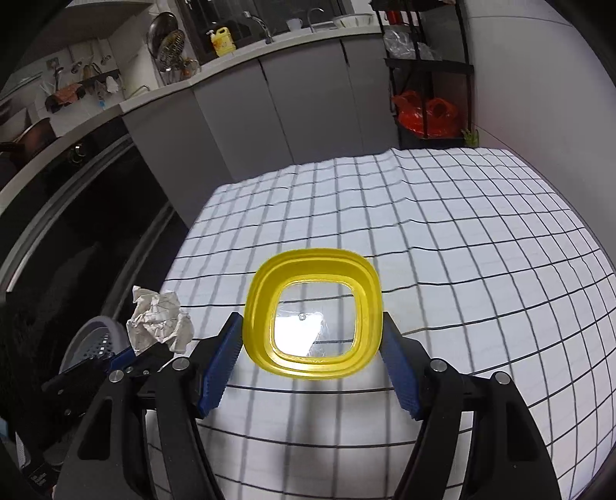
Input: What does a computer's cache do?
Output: It keeps frequently used data close at hand so it can be accessed faster.
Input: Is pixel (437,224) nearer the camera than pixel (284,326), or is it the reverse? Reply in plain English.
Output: Measured from the camera, the closer of pixel (437,224) and pixel (284,326) is pixel (284,326).
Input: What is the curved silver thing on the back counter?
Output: A faucet.
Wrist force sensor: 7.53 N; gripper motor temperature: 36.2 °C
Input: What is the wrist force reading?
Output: 7.53 N
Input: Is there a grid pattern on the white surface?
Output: Yes, dark lines form a grid across it.
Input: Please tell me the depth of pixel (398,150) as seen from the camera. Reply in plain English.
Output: Pixel (398,150) lies at roughly 0.403 meters from the camera.
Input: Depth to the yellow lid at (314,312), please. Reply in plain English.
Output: From the lens, the yellow lid at (314,312) is about 0.230 meters away.
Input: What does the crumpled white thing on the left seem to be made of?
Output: It looks like thin paper or tissue.
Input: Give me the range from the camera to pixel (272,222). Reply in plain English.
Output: The camera sees pixel (272,222) at a depth of 0.349 meters.
